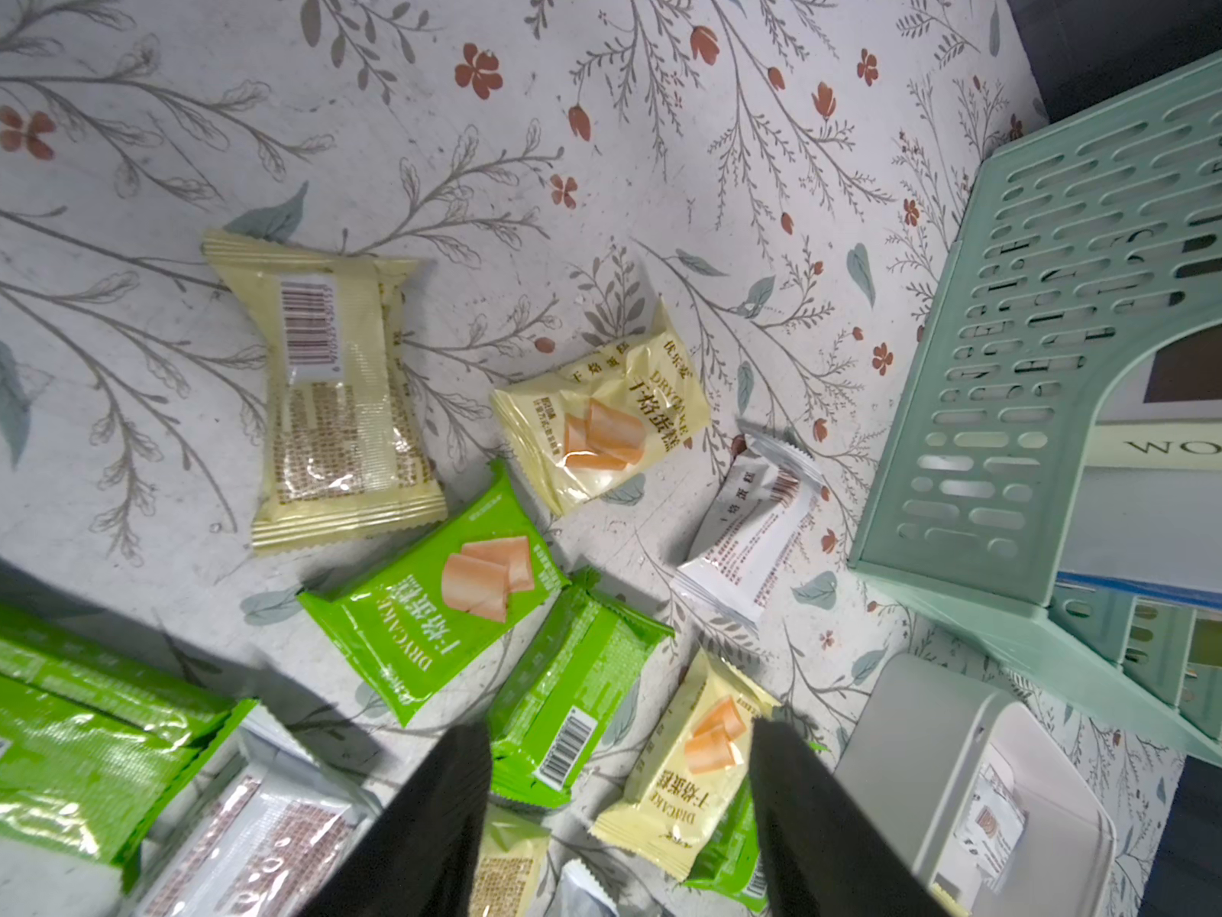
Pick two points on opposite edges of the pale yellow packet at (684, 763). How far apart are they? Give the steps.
True span ≈ 4.5 cm
Edge pixels: (649, 742), (735, 794)
Span in pixels = sqrt((735 - 649)^2 + (794 - 742)^2) = 100 px
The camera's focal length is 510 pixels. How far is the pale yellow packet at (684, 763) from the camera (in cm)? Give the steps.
Distance = focal length * true span / span in pixels = 510 * 4.5 / 100 = 22.9 cm
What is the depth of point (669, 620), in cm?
22.9
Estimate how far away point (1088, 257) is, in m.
0.244
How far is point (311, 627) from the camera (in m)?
0.165
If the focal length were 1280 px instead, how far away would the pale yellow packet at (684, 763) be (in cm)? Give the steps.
Distance = focal length * true span / span in pixels = 1280 * 4.5 / 100 = 57.6 cm
